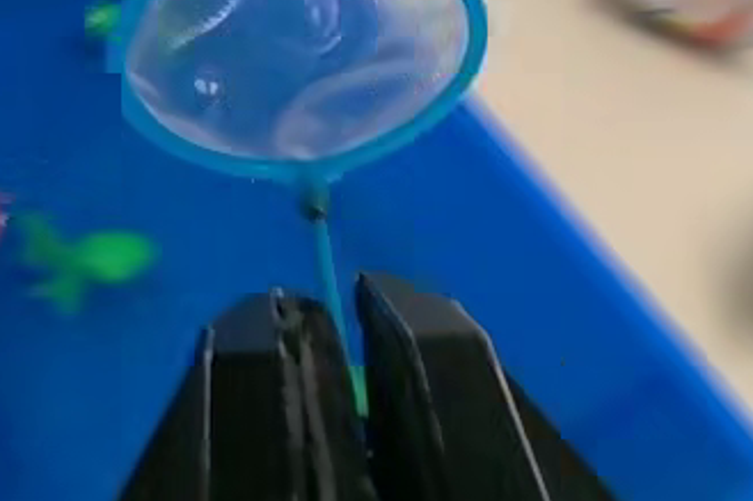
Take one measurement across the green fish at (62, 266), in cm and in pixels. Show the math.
Actual span ~ 3.0 cm
Edges: (21, 259), (131, 279)
Span in the image = sqrt((131 - 21)**2 + (279 - 259)**2) = 112 px
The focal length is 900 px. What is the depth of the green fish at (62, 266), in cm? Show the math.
Distance from the camera = focal length * actual span / span in the image = 900 * 3.0 / 112 = 24.1 cm
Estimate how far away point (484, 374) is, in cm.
7.1
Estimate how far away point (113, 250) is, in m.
0.246
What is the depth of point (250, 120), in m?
0.182
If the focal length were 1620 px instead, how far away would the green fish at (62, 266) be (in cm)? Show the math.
Distance from the camera = focal length * actual span / span in the image = 1620 * 3.0 / 112 = 43.4 cm
